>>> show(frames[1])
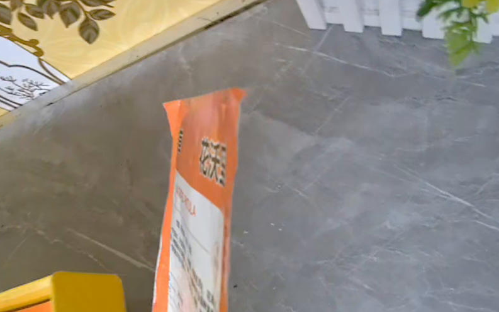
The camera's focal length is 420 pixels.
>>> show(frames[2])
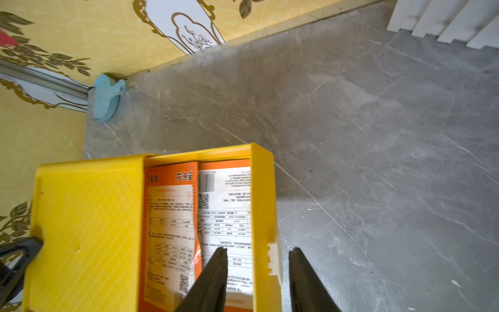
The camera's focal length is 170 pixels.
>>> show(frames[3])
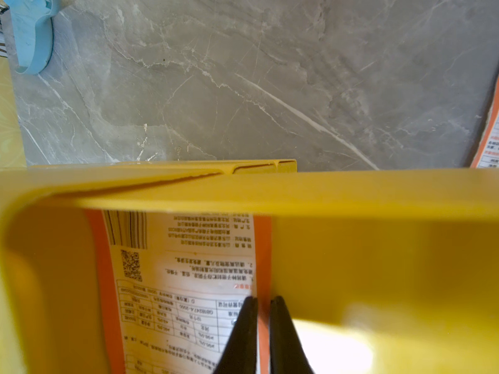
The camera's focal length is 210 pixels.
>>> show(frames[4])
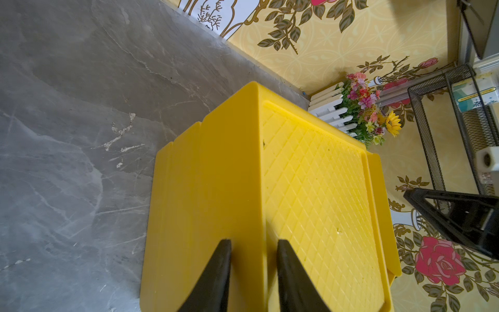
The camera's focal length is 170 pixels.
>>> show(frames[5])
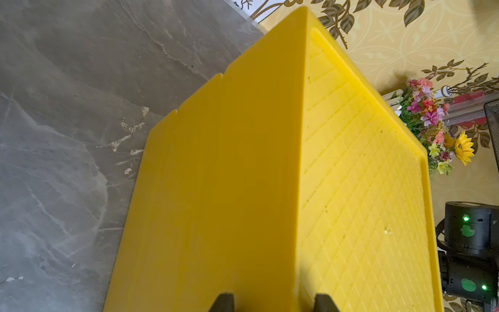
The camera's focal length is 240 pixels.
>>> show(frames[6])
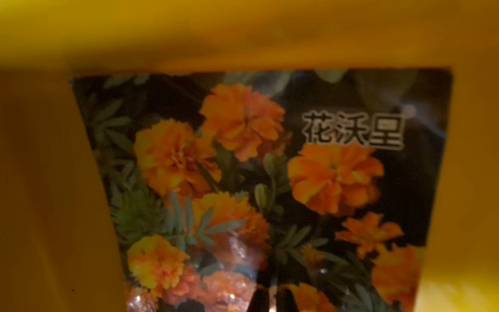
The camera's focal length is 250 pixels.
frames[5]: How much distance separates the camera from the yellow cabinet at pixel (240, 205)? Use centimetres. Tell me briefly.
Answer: Maybe 11 centimeters.
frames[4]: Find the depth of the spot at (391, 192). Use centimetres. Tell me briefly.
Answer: About 64 centimeters from the camera.
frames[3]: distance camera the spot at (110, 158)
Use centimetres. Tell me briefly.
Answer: 37 centimeters from the camera.
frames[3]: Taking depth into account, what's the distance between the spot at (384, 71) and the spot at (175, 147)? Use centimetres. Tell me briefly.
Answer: I get 26 centimeters.
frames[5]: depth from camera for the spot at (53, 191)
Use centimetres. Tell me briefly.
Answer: 23 centimeters.
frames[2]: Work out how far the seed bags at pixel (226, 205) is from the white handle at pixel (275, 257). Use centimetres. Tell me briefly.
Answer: It's about 8 centimeters.
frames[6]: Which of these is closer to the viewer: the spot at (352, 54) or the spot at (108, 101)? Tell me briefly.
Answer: The spot at (352, 54) is closer.
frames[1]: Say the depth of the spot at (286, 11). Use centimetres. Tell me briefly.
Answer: Around 47 centimeters.
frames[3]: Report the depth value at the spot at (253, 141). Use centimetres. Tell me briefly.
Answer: I'd say 26 centimeters.
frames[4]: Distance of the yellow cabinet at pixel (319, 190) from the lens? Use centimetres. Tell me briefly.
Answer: The depth is 13 centimeters.
